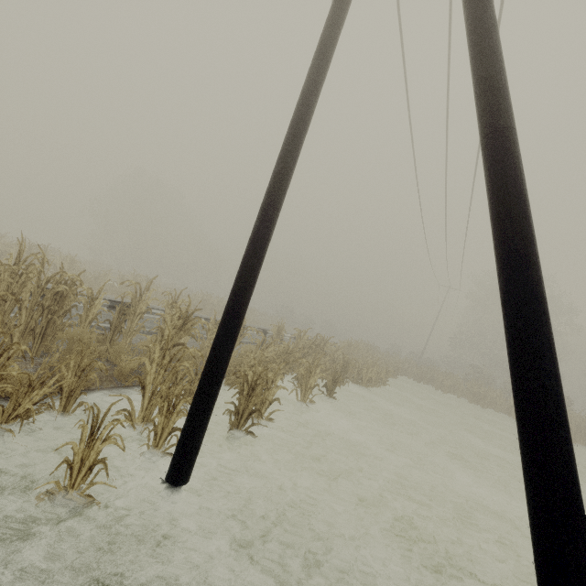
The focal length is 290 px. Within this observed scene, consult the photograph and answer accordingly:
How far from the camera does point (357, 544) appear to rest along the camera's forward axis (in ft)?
13.8

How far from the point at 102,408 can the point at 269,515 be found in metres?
3.38

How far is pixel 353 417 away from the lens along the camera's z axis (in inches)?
427

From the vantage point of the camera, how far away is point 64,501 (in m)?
2.97

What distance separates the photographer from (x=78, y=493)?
10.1 ft

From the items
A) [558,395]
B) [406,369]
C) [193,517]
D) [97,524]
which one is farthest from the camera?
[406,369]

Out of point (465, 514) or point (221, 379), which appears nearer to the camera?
point (221, 379)

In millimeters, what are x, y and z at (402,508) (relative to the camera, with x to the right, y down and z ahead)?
(2098, 4134, 5617)

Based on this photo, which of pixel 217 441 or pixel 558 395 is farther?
pixel 217 441

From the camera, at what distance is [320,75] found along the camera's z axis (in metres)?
3.84

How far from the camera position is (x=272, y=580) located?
3176mm

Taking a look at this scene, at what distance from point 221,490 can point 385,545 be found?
102 inches

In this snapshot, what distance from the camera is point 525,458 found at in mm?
1861

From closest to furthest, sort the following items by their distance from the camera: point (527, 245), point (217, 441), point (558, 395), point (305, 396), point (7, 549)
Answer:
point (558, 395), point (527, 245), point (7, 549), point (217, 441), point (305, 396)

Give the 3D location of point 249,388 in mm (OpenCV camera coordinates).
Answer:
(-834, 1836, 5621)

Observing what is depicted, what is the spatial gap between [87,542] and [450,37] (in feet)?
44.8

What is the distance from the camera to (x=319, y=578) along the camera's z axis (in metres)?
3.41

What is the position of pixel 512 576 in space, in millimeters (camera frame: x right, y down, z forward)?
(3453, 4462, 4613)

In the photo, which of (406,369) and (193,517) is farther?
(406,369)
